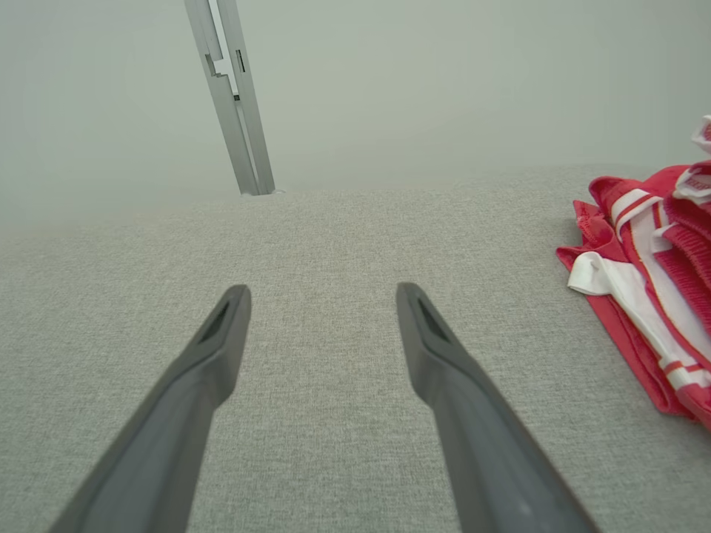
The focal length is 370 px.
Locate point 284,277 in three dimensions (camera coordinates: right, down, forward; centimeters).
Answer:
(-5.9, 0.9, 29.5)

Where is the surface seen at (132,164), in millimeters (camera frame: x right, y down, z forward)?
(-466, -214, 710)

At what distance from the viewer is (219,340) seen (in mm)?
82

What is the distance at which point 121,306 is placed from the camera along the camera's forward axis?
0.278 meters

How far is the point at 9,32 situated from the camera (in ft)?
1.810

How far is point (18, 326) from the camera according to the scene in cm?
26.8

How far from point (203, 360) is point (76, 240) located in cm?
42.4

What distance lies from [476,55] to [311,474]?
684 mm

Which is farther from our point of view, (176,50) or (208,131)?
(208,131)

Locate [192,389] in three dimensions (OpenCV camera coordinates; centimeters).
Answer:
(-3.3, 2.5, 7.1)

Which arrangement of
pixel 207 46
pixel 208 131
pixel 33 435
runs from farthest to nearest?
pixel 208 131, pixel 207 46, pixel 33 435

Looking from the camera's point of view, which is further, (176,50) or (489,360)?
(176,50)

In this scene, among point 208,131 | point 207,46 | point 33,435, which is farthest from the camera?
point 208,131

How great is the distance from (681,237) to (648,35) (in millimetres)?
607

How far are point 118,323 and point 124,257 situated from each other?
105mm

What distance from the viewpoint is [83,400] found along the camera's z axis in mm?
211

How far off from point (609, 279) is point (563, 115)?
581 millimetres

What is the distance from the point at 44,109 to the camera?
2.078ft

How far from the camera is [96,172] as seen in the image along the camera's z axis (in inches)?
28.16

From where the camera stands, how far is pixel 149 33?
0.577 metres

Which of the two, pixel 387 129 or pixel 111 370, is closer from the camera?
pixel 111 370

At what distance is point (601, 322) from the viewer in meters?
0.247

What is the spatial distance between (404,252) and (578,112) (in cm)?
59.2
